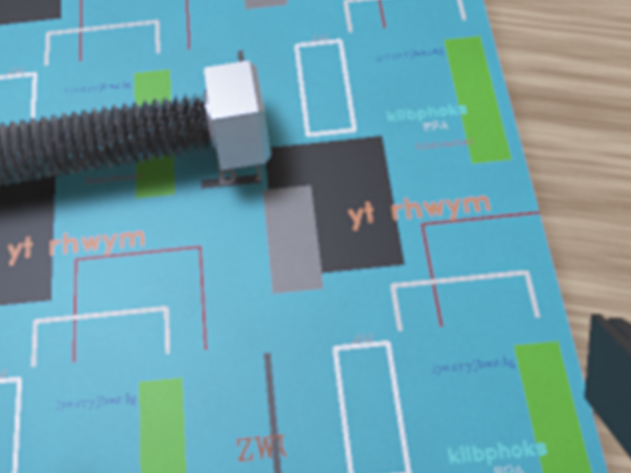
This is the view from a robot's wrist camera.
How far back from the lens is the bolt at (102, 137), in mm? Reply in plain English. From where the picture was taken, the bolt at (102, 137) is about 155 mm away.
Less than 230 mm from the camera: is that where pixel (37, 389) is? yes
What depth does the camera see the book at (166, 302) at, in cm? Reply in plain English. The distance between the lens and the book at (166, 302) is 16 cm.
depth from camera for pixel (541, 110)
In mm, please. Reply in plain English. From the lens, pixel (541, 110) is about 184 mm away.
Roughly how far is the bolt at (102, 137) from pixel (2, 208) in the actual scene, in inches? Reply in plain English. The 3D distance between the bolt at (102, 137) and pixel (2, 208) comes to 1 in.
